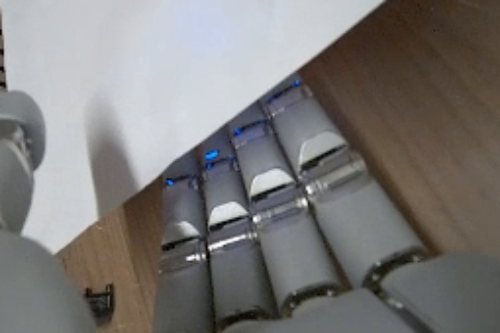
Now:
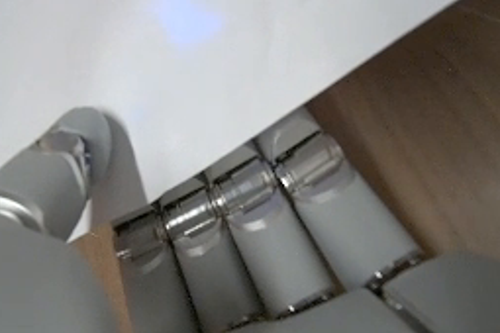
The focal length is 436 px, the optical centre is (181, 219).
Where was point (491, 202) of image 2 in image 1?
[470, 167]
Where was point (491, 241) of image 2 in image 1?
[471, 203]
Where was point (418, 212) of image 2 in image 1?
[405, 182]
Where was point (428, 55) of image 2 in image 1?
[409, 39]
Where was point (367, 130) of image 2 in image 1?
[356, 110]
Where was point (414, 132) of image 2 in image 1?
[399, 109]
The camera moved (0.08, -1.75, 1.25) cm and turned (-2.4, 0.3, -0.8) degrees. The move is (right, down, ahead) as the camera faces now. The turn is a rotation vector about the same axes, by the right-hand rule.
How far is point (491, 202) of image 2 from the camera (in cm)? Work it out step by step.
In image 1: (470, 167)
Lens distortion: small
Corrected for the turn = (470, 167) rotated by (2.4, -0.3, 0.8) degrees = (469, 153)
Disparity in y = 153 - 202 = -49 px
Pixels from centre = 153 - 219 = -66 px
Depth = (focal length * move down - pixels from centre * move ahead) / disparity = (436 * (-1.75) - (-66) * 1.25) / (-49) = (-763 - (-82.5)) / (-49) = -680.5 / (-49) = 13.9 cm
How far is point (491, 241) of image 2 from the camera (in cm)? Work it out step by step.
In image 1: (471, 203)
Lens distortion: small
Corrected for the turn = (471, 203) rotated by (2.4, -0.3, 0.8) degrees = (469, 189)
Disparity in y = 189 - 241 = -52 px
Pixels from centre = 189 - 219 = -30 px
Depth = (focal length * move down - pixels from centre * move ahead) / disparity = (436 * (-1.75) - (-30) * 1.25) / (-52) = (-763 - (-37.5)) / (-52) = -725.5 / (-52) = 14.0 cm
